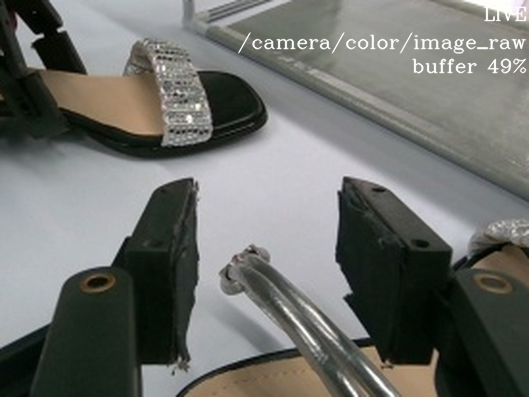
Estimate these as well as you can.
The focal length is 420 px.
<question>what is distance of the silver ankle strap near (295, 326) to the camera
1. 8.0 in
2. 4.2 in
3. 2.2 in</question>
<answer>2. 4.2 in</answer>
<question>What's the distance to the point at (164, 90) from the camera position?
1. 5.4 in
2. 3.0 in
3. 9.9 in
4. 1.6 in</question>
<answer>3. 9.9 in</answer>
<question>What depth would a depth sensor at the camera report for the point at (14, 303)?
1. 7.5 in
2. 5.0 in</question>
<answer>1. 7.5 in</answer>
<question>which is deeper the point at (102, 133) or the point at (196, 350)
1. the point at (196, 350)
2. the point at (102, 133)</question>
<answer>2. the point at (102, 133)</answer>
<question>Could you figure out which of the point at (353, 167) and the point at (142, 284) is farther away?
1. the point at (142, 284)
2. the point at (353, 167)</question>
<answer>2. the point at (353, 167)</answer>
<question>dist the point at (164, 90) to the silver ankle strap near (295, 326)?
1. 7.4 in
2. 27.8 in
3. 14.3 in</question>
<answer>1. 7.4 in</answer>
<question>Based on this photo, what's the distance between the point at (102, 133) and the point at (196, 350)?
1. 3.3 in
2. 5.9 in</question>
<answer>2. 5.9 in</answer>
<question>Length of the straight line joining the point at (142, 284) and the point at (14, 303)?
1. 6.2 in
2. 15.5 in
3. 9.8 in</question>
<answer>1. 6.2 in</answer>
